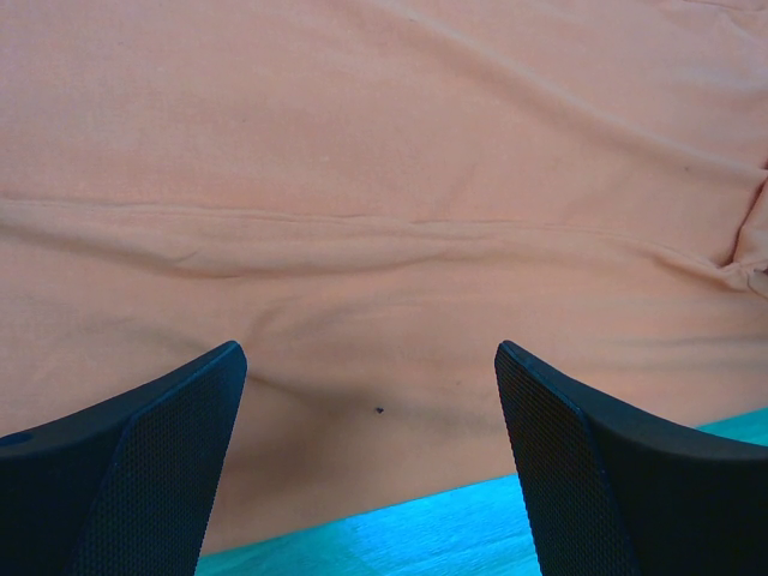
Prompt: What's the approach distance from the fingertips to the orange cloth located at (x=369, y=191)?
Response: Looks like 9.1 centimeters.

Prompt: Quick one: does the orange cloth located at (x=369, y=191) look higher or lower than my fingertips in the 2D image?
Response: The orange cloth located at (x=369, y=191) is higher in the 2D image.

